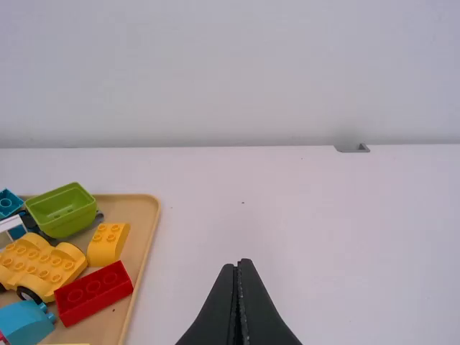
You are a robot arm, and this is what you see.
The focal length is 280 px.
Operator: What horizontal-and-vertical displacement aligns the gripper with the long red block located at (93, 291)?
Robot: 0.137 m to the left, then 0.145 m down
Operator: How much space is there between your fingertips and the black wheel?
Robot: 0.270 m
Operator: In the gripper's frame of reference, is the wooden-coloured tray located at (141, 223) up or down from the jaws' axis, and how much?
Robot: 0.152 m down
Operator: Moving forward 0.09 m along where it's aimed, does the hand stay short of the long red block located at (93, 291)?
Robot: Yes
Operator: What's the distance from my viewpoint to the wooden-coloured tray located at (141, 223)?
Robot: 0.379 m
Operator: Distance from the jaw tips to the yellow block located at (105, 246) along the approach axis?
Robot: 0.180 m
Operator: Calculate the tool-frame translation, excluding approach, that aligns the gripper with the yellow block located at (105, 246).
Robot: 0.150 m to the left, then 0.140 m down
